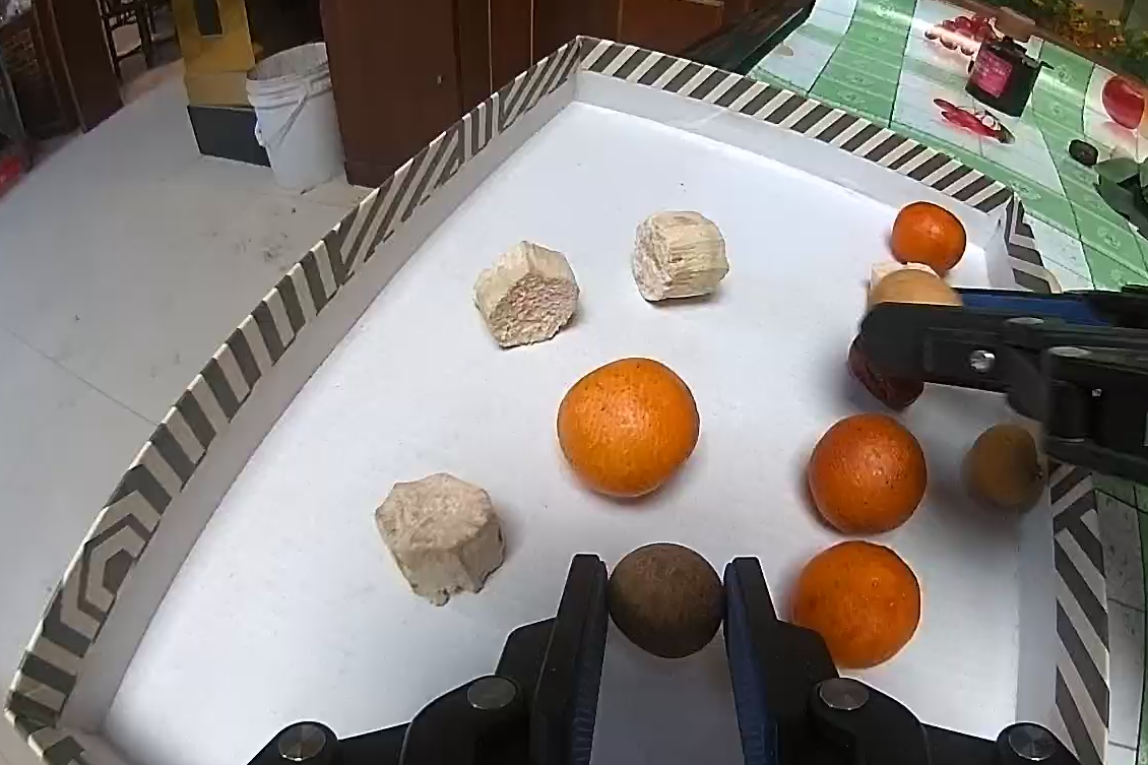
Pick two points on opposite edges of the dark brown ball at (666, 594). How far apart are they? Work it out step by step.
Actual size ≈ 2.2 cm
Opposite edges: (666, 543), (666, 657)
Apparent size = 657 - 543 = 114 px
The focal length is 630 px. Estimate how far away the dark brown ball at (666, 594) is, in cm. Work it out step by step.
Depth = focal length × actual size / apparent size = 630 × 2.2 / 114 = 12.2 cm
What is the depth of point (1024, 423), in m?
0.199
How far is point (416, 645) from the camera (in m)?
0.128
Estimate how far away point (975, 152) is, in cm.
35.8
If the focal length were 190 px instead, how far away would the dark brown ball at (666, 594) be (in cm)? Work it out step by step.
Depth = focal length × actual size / apparent size = 190 × 2.2 / 114 = 3.7 cm
